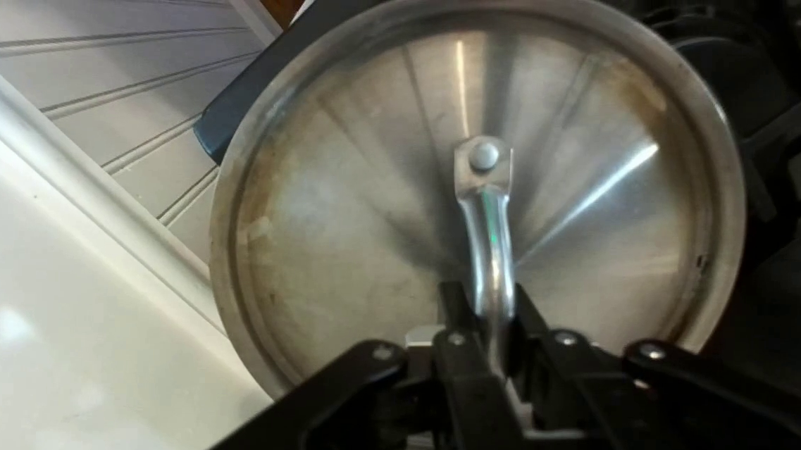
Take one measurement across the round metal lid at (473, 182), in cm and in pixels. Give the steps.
Real size ≈ 17.8 cm
Opposite edges: (214, 210), (736, 154)
Apparent size = √((736 − 214)² + (210 − 154)²) = 525 px
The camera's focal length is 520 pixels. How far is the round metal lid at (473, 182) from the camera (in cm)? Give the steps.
Distance from the camera = focal length × real size ÷ apparent size = 520 × 17.8 ÷ 525 = 17.6 cm
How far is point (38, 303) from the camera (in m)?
0.241
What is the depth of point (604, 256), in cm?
18.7
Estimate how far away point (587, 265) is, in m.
0.187
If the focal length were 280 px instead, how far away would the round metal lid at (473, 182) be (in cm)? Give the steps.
Distance from the camera = focal length × real size ÷ apparent size = 280 × 17.8 ÷ 525 = 9.5 cm
